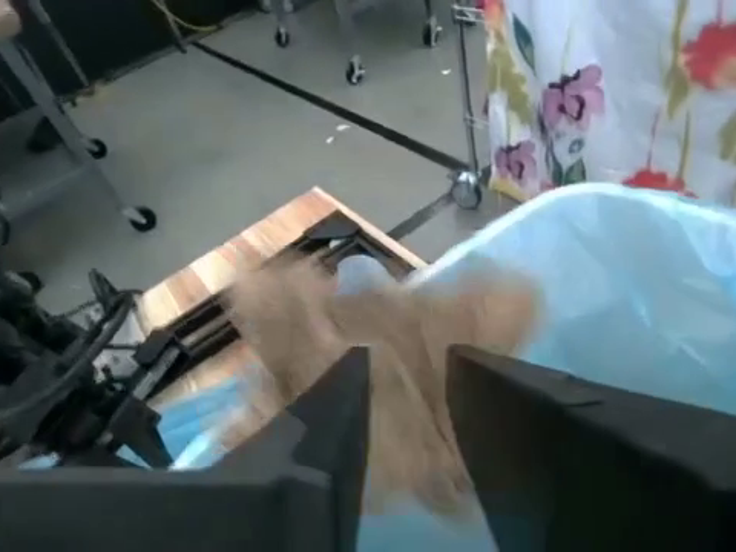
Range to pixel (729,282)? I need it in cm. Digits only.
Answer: 17.9
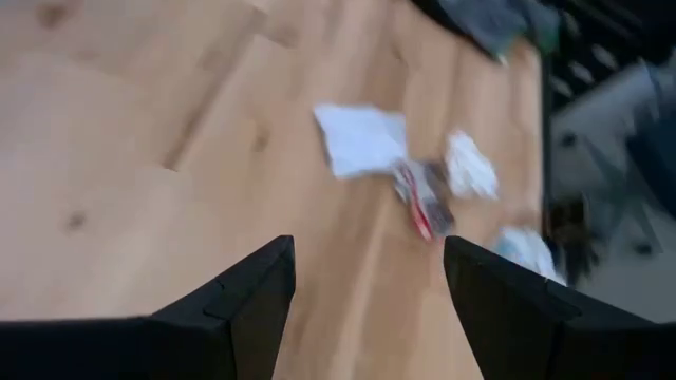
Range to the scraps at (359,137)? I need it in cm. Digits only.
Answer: 33.0
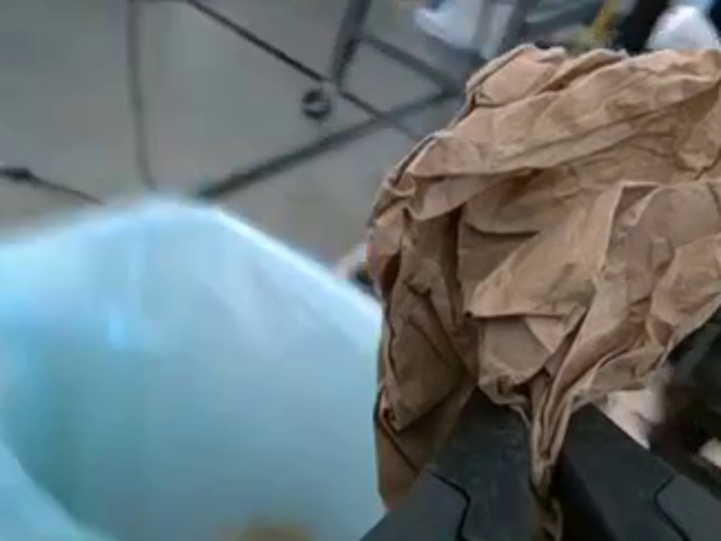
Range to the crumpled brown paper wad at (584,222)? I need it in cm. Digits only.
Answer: 9.7
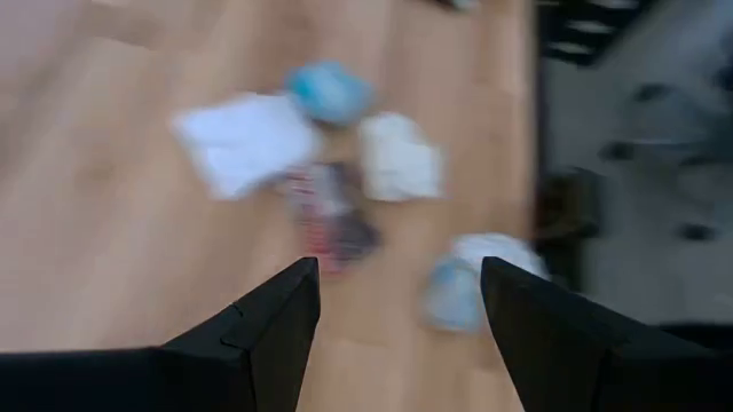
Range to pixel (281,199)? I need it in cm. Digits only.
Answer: 26.2
